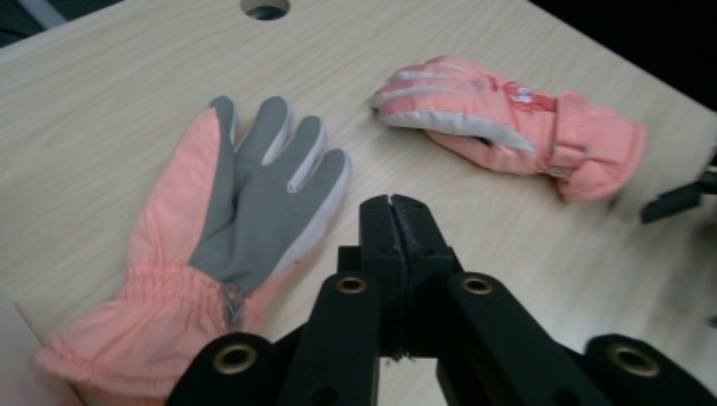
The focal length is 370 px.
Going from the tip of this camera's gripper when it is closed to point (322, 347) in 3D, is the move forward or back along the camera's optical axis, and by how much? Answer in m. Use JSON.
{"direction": "back", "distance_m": 0.057}

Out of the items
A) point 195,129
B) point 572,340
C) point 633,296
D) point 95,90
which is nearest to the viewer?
point 195,129

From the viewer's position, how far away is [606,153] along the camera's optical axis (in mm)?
272

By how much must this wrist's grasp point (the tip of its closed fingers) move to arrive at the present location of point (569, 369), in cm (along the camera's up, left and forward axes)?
(-1.6, -2.0, -6.2)

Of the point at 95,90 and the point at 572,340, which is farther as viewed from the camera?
the point at 95,90

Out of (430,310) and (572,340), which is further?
(572,340)

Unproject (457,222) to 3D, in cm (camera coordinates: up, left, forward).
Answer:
(-1.5, -7.6, 28.1)

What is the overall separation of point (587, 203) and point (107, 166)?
0.38 meters

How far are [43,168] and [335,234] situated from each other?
21.3 cm

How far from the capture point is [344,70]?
0.34 meters

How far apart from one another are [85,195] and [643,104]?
0.50 metres

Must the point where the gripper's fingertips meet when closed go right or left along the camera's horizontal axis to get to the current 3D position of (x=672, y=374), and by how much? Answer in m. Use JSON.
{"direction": "right", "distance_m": 0.037}

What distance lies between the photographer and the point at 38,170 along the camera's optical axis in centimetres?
25.8

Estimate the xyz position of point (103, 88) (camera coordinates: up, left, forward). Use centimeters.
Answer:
(9.3, 20.8, 29.7)

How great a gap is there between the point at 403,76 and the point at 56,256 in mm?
291

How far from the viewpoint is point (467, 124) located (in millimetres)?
270

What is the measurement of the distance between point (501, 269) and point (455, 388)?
0.706ft

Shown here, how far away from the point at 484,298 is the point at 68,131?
0.33m

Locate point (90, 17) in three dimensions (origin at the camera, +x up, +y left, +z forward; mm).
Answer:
(169, 245, 332)

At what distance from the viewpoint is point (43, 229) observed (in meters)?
0.24

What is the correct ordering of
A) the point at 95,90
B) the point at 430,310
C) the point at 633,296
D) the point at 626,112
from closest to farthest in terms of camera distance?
1. the point at 430,310
2. the point at 633,296
3. the point at 95,90
4. the point at 626,112

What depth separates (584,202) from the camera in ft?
1.00

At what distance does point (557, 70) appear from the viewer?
381 millimetres

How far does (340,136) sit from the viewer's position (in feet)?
1.00

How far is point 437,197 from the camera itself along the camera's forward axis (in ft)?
0.95

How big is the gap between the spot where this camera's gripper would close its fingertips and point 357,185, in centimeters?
17.3

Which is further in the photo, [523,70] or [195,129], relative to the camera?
[523,70]
